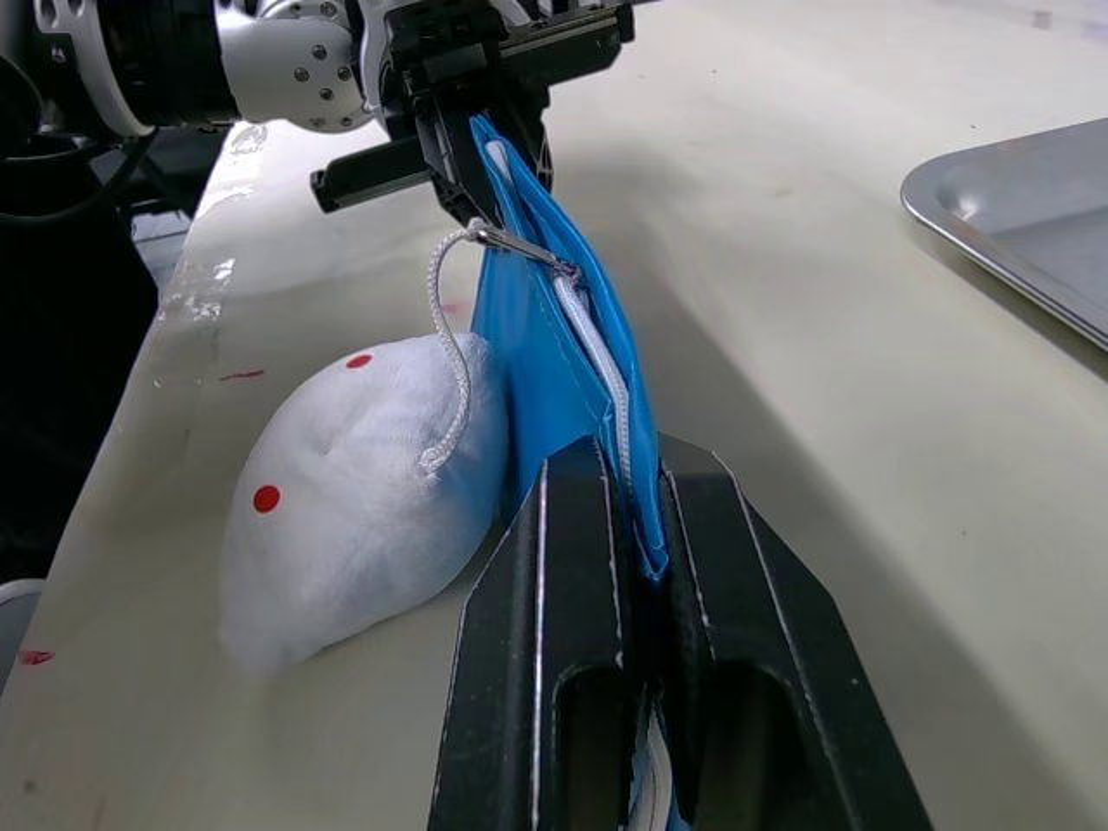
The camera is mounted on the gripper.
Question: With the gripper opened to 140 millimetres, will the small white plush toy at pixel column 367, row 492 fit between the fingers? (yes/no)
Answer: yes

Question: Along the viewing direction, how far away is the small white plush toy at pixel column 367, row 492?
Answer: about 148 millimetres

